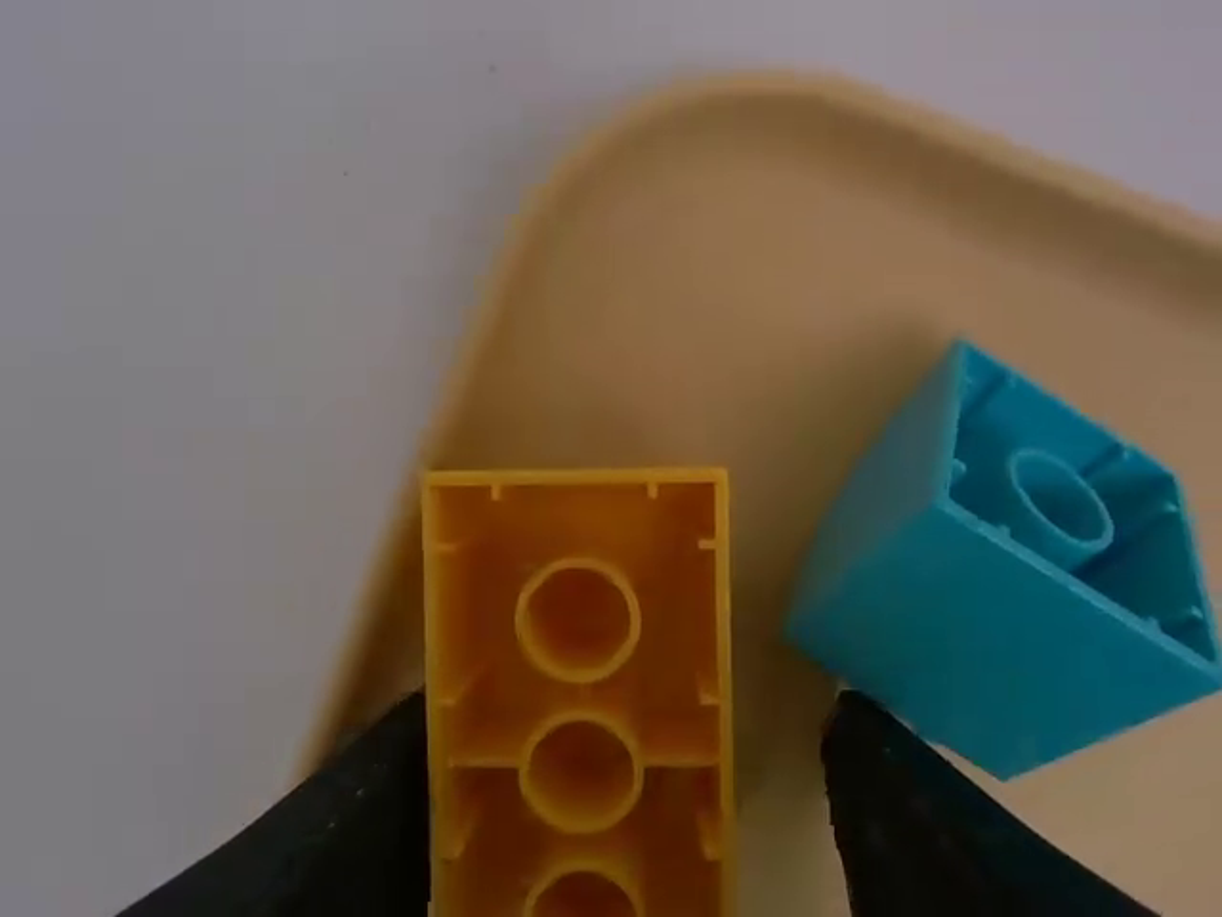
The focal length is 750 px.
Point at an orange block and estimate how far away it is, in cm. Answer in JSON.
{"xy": [579, 583], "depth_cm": 8.0}
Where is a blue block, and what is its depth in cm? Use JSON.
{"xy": [1003, 583], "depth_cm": 7.2}
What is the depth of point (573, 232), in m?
0.10
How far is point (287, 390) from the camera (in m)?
0.10
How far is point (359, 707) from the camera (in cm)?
10.0
